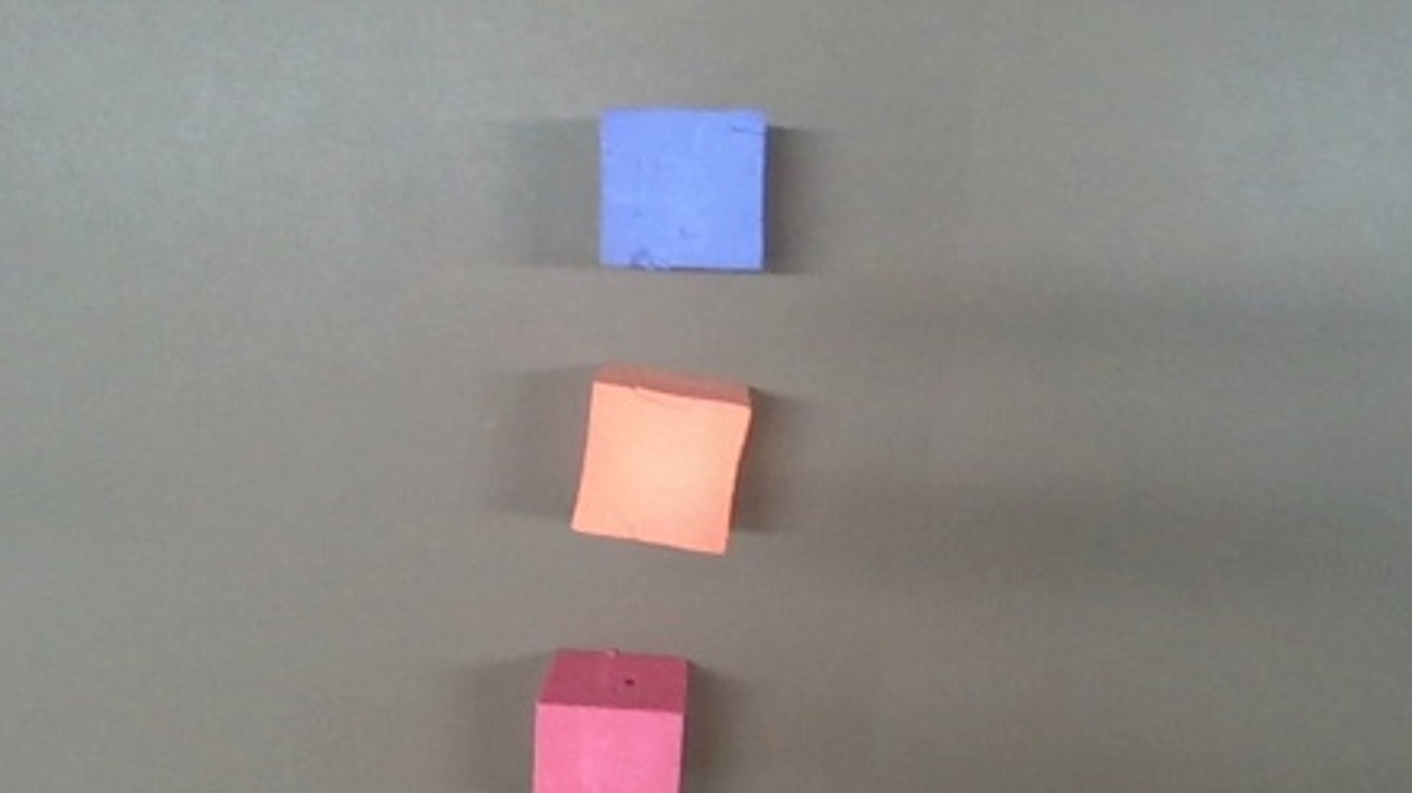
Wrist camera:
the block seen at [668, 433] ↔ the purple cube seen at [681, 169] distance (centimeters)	10.2
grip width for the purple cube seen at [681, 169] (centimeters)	6.0
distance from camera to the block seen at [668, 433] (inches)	19.4
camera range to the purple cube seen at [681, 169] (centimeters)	46.8
